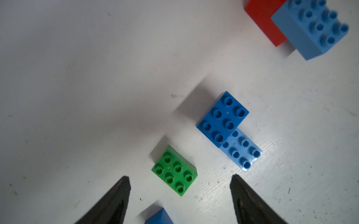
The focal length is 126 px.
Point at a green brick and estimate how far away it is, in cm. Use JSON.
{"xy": [174, 170], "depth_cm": 14.9}
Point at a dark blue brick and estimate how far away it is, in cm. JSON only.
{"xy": [222, 118], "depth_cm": 13.2}
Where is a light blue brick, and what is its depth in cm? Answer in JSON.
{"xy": [242, 151], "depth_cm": 14.9}
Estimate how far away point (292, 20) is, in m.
0.130
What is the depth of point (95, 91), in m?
0.177
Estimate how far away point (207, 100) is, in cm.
17.0
